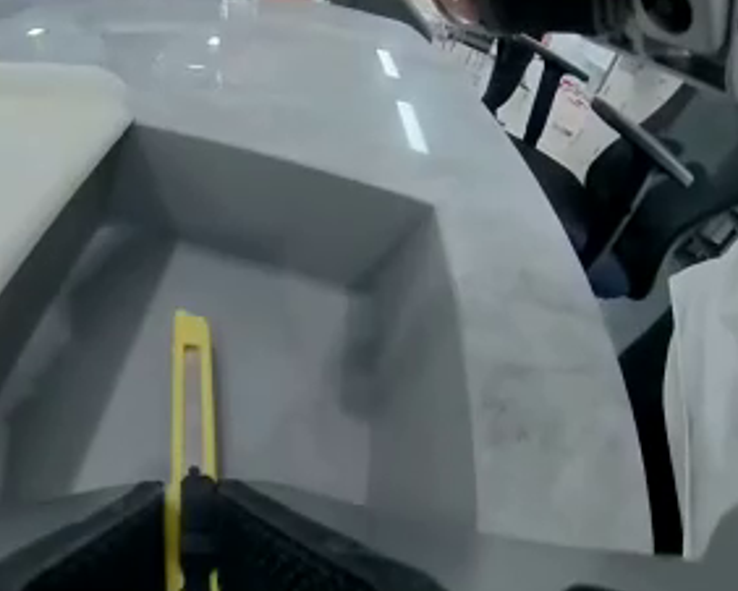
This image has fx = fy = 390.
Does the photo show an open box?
yes
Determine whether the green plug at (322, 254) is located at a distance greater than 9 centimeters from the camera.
The camera can't see the green plug from here.
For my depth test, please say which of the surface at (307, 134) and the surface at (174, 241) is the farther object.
the surface at (307, 134)
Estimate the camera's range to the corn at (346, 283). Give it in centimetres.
I can't find the corn in this picture.
